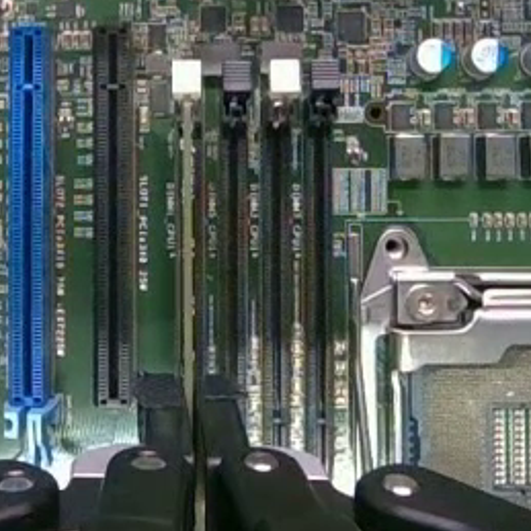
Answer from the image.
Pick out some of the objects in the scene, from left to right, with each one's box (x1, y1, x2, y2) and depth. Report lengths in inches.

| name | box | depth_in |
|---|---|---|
| black expansion slot | [92, 25, 137, 406] | 7.8 |
| cylindrical capacitor | [408, 37, 455, 82] | 7.4 |
| cylindrical capacitor | [459, 37, 508, 82] | 7.4 |

